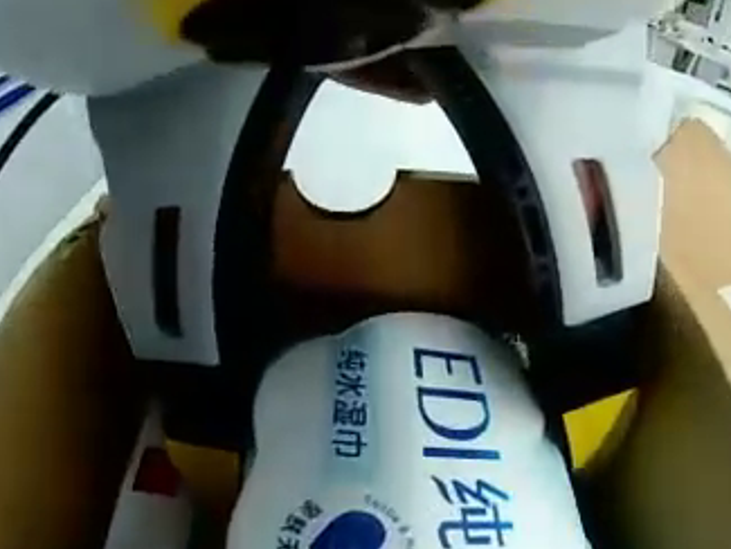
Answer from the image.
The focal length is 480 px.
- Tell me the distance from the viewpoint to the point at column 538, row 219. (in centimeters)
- That's 8.2 cm.
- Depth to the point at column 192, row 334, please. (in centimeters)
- Approximately 9.5 cm.
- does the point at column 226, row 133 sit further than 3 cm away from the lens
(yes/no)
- Yes
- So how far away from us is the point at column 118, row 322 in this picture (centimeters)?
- 13.3 cm from the camera.
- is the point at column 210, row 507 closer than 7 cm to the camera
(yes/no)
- No
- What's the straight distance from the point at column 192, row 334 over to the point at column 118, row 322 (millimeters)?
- Roughly 56 mm in a straight line.
